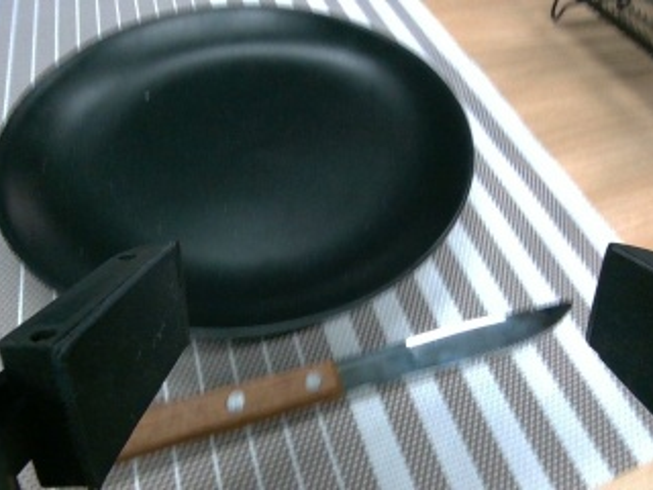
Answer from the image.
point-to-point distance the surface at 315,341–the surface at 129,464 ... 7.6 centimetres
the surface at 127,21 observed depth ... 30.4 centimetres
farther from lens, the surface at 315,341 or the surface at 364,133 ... the surface at 364,133
